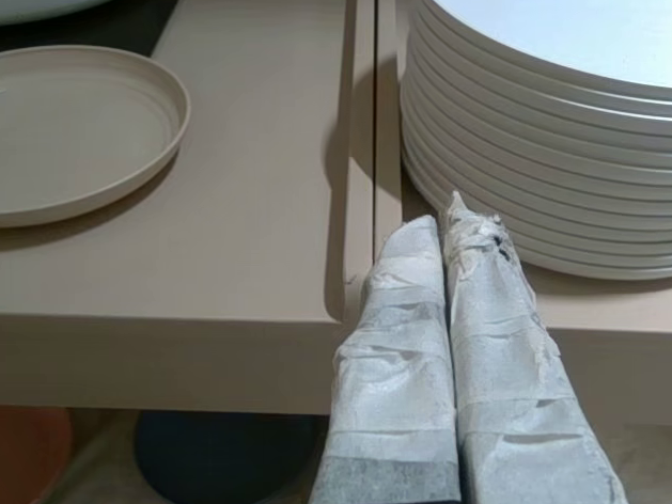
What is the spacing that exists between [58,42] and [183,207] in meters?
0.246

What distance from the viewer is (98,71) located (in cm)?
52.8

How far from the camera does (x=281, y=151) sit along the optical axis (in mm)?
466

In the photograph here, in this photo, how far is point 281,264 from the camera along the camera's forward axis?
0.389 metres

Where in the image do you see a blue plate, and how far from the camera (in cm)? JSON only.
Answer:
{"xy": [223, 459], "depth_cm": 75.3}

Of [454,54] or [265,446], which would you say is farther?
[265,446]

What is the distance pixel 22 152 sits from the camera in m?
0.459

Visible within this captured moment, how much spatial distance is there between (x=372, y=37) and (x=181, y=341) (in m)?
0.284

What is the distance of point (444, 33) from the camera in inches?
13.22

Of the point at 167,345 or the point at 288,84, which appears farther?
the point at 288,84

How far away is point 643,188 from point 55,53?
426mm

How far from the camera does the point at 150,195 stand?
43.1 centimetres

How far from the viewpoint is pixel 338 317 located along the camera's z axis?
0.359 m

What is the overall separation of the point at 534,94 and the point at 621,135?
4.3cm

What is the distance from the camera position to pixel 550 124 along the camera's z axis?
0.310 metres

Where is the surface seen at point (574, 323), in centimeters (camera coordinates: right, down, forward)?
(12.4, 3.7, 34.6)

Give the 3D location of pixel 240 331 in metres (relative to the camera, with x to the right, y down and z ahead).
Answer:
(-0.049, 0.042, 0.361)

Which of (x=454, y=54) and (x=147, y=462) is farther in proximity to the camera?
(x=147, y=462)
